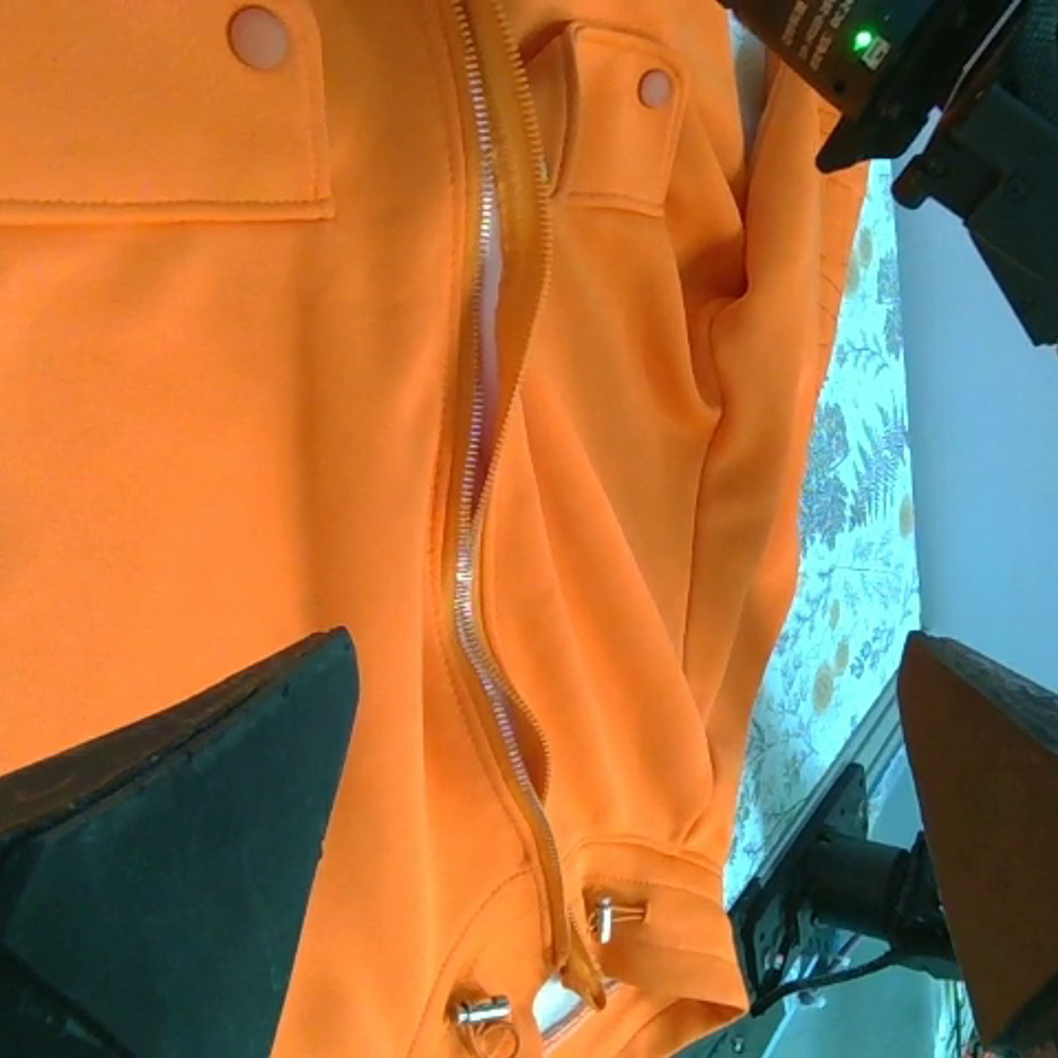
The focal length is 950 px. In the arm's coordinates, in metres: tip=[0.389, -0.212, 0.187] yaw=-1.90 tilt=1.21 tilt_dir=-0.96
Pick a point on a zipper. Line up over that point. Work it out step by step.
Zipper: pixel (571, 959)
Going straight down, the gripper lands at: (78, 604)
Offset right in the picture ≈ 0.201 m
Offset up in the picture ≈ -0.169 m
Picture right, in the arm's axes = (cos(yaw), sin(yaw)) = (cos(-1.90), sin(-1.90)) = (-0.323, -0.946)
Picture up, in the arm's axes = (-sin(yaw), cos(yaw)) = (0.946, -0.323)
Move = offset right · picture right + offset up · picture up = 0.201 · (-0.323, -0.946) + (-0.169) · (0.946, -0.323) = (-0.225, -0.136) m
Goal = tip + move = (0.389, -0.212) + (-0.225, -0.136) = (0.164, -0.348) m
Length of the move = √((-0.225)² + (-0.136)²) = 0.263 m
Lined up before the move (within 0.02 m)? 0.263 ≥ 0.02, so no
